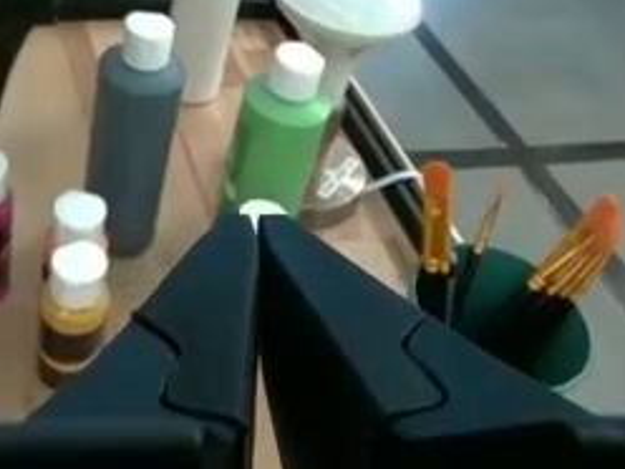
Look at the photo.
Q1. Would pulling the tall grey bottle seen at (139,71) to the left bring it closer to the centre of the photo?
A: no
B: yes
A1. A

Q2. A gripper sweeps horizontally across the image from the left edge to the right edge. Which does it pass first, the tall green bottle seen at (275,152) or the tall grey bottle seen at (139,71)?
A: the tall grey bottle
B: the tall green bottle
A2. A

